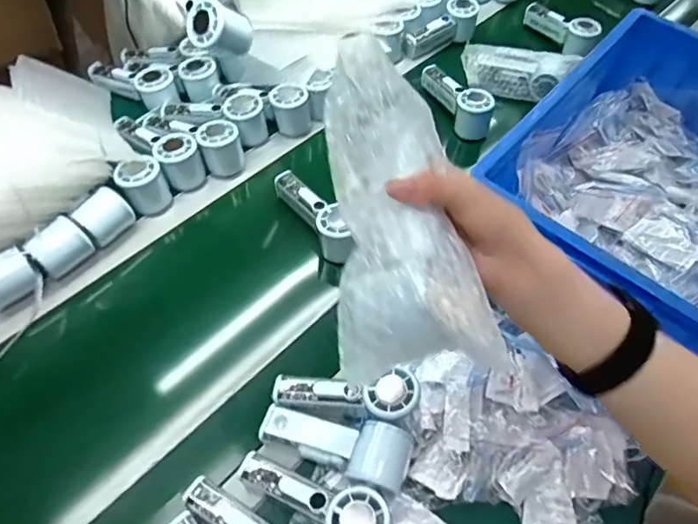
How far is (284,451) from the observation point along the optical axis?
547 millimetres

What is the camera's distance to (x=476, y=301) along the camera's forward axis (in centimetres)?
29.7

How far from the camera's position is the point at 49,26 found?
112.2 centimetres

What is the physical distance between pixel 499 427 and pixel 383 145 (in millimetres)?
368

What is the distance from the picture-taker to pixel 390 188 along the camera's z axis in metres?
0.31

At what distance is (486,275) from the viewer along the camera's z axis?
332 millimetres

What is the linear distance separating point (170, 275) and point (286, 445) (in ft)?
2.61

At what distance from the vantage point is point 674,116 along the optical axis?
77.7cm

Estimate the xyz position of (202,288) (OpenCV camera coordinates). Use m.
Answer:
(-0.348, 0.063, 1.269)

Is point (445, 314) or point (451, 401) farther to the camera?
point (451, 401)

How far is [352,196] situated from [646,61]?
71.9 cm

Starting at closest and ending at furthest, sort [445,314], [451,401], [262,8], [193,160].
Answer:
[445,314] → [451,401] → [193,160] → [262,8]

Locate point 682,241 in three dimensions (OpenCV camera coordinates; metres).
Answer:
(0.395, -0.025, 0.598)

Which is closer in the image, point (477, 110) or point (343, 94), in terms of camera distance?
point (343, 94)

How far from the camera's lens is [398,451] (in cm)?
50.9

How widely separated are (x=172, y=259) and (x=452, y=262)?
1.05 metres

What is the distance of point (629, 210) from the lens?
645 mm

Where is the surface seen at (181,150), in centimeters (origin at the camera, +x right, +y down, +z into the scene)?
(-22.2, -14.8, 71.4)

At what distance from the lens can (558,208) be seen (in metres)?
0.67

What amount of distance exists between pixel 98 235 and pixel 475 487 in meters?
0.53

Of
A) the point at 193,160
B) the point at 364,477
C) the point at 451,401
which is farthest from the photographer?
the point at 193,160

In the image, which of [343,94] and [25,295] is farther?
[25,295]

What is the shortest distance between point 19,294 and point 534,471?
0.61m
